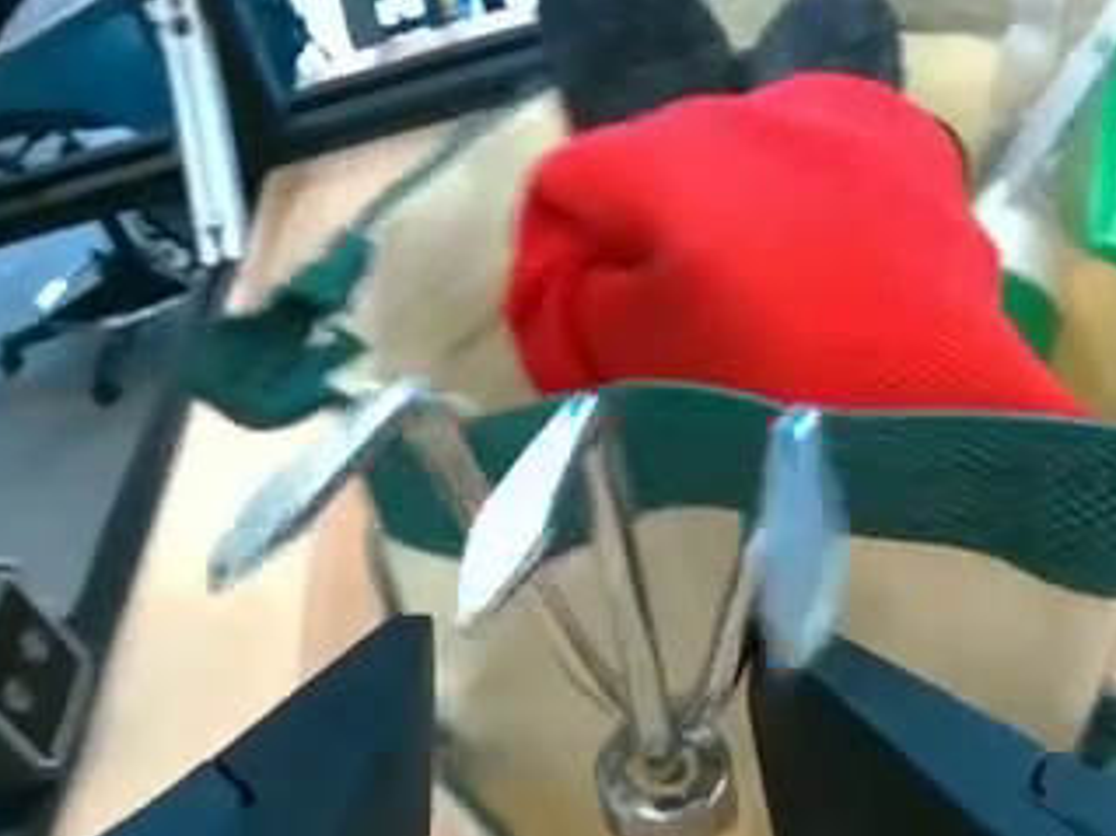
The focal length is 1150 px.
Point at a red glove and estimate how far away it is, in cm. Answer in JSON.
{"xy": [750, 243], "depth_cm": 12.9}
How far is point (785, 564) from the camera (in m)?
0.099
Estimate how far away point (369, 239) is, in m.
0.178
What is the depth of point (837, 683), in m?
0.086
